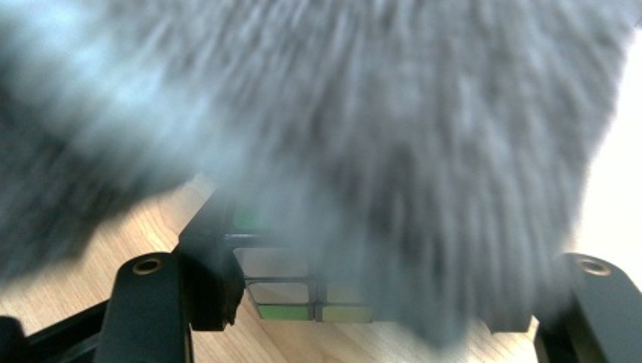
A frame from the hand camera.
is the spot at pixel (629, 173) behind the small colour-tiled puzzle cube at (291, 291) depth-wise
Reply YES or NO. YES.
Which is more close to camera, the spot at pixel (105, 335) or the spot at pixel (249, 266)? spot at pixel (105, 335)
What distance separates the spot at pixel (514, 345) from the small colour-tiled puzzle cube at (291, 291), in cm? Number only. 11.2
